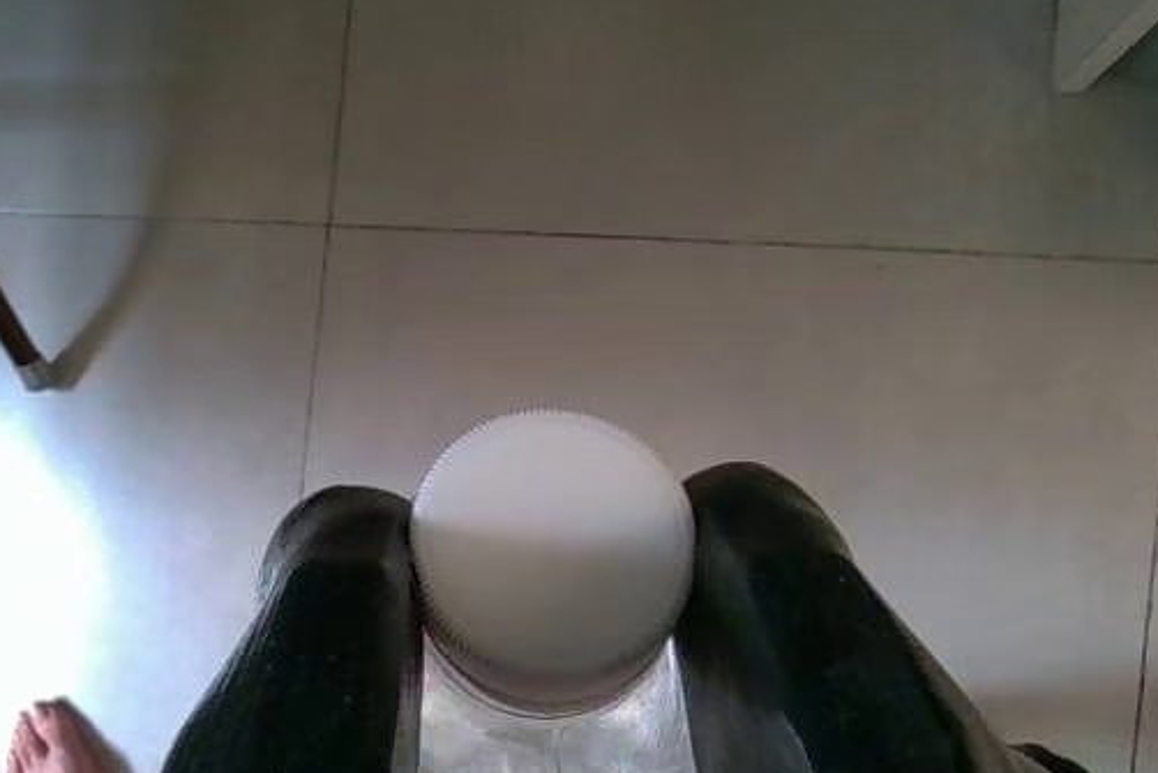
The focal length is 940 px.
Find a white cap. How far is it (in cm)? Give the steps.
Position in the image: (550, 529)
Edge pixels: (529, 411), (585, 708)
Apparent span = √((585 − 529)² + (708 − 411)²) = 302 px
True span ≈ 2.8 cm
Depth = focal length × true span ÷ apparent span = 940 × 2.8 ÷ 302 = 8.7 cm
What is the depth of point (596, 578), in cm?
8.3
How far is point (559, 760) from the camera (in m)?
0.112
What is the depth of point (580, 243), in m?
0.706
